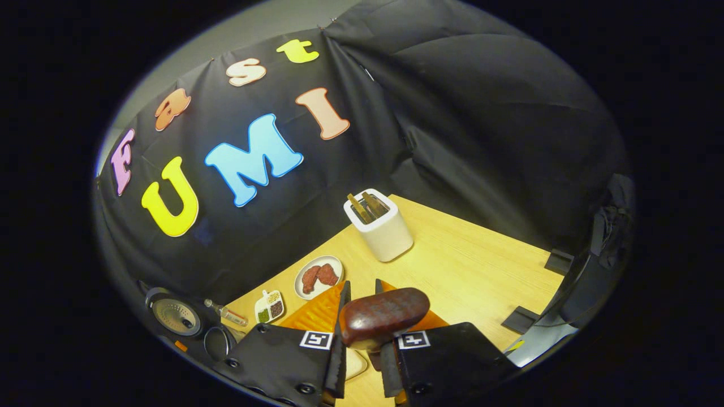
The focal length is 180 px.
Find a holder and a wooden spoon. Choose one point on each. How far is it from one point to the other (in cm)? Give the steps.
Holder: at (380, 229), depth ≈ 46.0 cm
Wooden spoon: at (384, 317), depth ≈ 6.4 cm
Gap across the image ≈ 3.7 cm
Depth gap = 46.0 - 6.4 = 39.6 cm
Distance = √(gap across the image² + depth gap²) = √(3.7² + 39.6²) = 39.8 cm
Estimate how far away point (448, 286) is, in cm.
36.2
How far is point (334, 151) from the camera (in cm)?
82.4
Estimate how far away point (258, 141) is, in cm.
63.5
